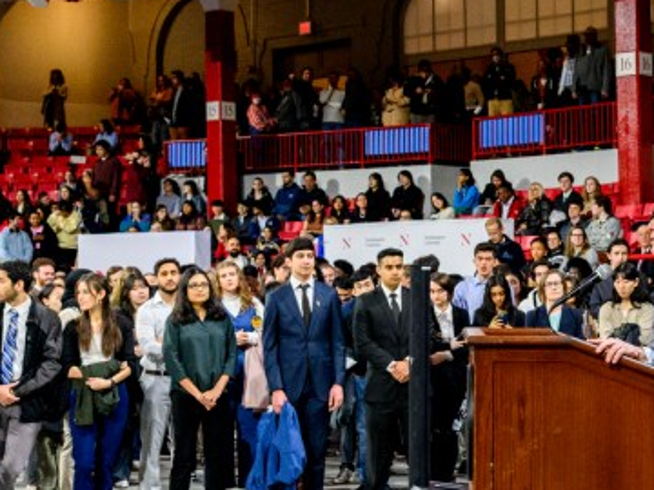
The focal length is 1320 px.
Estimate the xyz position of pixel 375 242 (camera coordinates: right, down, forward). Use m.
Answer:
(0.44, -0.02, 12.18)

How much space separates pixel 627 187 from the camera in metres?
15.3

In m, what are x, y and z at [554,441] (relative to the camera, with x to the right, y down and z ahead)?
(0.59, 0.51, 3.43)

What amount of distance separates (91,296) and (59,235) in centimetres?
973

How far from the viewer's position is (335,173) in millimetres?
18281

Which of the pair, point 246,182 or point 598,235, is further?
point 246,182

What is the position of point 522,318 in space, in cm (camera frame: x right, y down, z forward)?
(121, 46, 828)

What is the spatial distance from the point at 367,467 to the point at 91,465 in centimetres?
155

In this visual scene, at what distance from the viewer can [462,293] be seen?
1031cm

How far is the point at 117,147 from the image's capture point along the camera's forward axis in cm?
1980

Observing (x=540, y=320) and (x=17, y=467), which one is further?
(x=540, y=320)

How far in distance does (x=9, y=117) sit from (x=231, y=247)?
13848 millimetres

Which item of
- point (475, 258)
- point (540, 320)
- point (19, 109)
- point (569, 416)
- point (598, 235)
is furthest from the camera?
point (19, 109)

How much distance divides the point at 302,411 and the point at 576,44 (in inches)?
421

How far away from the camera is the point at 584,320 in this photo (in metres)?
7.99

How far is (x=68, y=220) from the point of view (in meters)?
16.7

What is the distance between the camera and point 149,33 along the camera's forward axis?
25815 millimetres

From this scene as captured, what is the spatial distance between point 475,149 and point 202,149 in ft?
13.9

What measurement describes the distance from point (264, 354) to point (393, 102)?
1122cm

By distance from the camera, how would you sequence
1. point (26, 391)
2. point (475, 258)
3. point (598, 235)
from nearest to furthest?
point (26, 391) → point (475, 258) → point (598, 235)

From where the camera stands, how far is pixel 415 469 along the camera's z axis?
5378 mm

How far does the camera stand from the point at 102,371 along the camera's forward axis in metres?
6.85

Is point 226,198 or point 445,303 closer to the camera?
point 445,303
